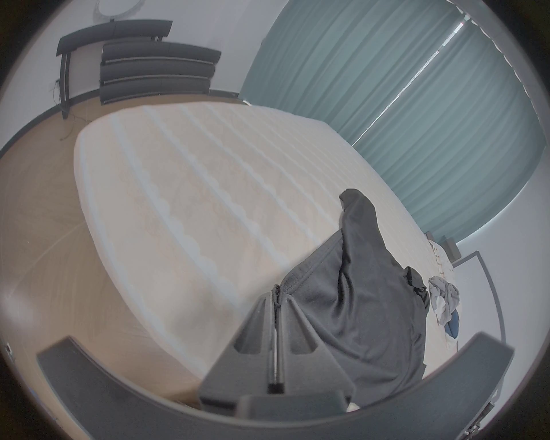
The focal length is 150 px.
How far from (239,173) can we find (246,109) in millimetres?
339

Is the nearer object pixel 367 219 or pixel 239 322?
pixel 239 322

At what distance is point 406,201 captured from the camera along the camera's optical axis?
1240 mm

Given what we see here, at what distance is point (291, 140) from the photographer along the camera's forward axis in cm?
43.1

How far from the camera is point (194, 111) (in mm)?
273

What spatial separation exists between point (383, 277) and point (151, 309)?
0.383m

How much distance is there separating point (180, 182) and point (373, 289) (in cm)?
35.3

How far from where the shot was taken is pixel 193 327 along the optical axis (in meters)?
0.105

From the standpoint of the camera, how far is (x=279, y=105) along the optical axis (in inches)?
58.67

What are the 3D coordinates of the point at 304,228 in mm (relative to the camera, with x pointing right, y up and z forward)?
(50, -15, 239)

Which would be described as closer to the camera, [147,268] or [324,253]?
[147,268]

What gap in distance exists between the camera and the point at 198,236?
0.150m

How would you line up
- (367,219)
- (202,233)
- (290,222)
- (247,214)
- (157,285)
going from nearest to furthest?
(157,285)
(202,233)
(247,214)
(290,222)
(367,219)

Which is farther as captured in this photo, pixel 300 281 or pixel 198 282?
pixel 300 281

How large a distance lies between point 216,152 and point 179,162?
6.9 cm

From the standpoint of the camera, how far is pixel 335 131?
1076 mm

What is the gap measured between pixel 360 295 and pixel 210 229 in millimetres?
241

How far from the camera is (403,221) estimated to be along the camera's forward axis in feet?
2.225

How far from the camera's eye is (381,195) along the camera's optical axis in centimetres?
66.8

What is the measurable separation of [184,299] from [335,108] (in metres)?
1.748

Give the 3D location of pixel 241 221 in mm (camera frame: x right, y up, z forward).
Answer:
(-42, -2, 187)

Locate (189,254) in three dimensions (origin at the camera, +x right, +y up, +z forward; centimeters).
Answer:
(-8.6, -3.5, 13.6)

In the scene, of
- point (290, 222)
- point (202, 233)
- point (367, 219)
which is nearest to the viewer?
point (202, 233)
